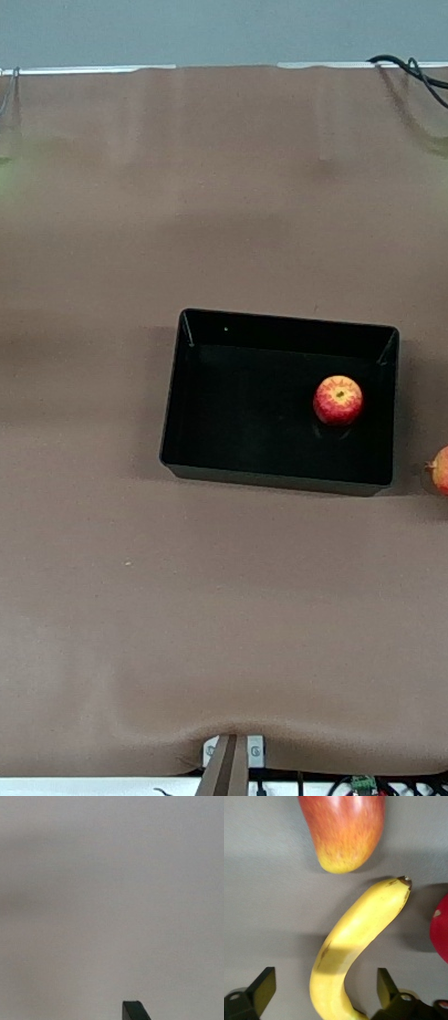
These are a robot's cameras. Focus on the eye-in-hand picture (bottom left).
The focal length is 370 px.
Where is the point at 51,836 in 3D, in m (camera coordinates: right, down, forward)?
(-0.097, -0.116, 0.582)

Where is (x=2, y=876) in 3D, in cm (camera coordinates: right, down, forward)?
(-18.3, -5.3, 59.6)

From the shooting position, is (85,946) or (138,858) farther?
(85,946)

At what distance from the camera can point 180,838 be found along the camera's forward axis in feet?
1.993

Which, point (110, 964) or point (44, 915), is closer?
point (44, 915)

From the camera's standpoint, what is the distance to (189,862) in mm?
623

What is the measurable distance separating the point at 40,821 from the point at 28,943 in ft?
0.713

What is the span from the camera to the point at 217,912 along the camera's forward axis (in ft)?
2.160

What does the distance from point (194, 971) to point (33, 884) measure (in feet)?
1.058

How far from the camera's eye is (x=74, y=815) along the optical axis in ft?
1.887

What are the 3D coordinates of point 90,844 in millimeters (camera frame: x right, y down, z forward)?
(-35, -104, 594)

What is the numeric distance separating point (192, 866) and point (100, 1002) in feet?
0.961

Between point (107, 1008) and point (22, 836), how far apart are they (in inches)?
13.92

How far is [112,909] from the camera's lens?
63.7 cm

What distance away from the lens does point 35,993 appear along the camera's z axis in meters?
0.679

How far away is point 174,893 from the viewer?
2.097ft

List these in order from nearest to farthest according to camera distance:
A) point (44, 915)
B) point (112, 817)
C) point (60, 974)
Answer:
point (112, 817), point (44, 915), point (60, 974)

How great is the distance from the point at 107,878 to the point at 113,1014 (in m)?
0.261

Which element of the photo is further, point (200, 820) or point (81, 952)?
point (81, 952)

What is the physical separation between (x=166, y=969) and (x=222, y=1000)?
11.9 centimetres

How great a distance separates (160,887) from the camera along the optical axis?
633mm

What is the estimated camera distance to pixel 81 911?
24.91 inches

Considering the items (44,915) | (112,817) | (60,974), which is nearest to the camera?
(112,817)
